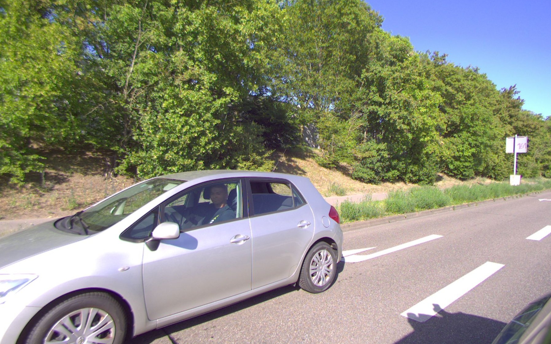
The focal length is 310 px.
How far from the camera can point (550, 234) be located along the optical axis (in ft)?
24.1

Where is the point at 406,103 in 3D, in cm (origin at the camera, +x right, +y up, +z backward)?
(713, 358, -1660)

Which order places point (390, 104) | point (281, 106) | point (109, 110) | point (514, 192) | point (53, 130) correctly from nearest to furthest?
point (53, 130) < point (109, 110) < point (390, 104) < point (281, 106) < point (514, 192)

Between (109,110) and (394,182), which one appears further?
(394,182)

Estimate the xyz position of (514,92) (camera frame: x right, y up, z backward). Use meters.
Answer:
(29.62, 9.52, -37.65)

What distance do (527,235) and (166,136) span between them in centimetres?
1000

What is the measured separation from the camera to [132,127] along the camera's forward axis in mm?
10857

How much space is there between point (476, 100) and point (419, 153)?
12.1 m

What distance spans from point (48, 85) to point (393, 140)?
18166 millimetres

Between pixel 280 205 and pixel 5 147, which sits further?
pixel 5 147

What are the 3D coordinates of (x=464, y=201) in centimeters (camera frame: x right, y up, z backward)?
(842, -125, -1363)

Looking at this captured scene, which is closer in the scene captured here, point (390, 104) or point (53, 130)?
point (53, 130)

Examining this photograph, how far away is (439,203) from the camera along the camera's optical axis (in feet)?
39.2

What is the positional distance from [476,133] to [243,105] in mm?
21669

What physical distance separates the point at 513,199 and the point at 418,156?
5954 mm

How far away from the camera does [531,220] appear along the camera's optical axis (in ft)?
31.8

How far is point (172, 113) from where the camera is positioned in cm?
1028

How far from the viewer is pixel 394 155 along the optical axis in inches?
843

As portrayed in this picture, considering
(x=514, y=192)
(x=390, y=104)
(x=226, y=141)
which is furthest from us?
(x=514, y=192)

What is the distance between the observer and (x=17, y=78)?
316 inches

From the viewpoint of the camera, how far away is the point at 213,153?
11569mm

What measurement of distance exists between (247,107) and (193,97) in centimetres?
683

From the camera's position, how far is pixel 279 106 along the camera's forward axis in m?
15.8
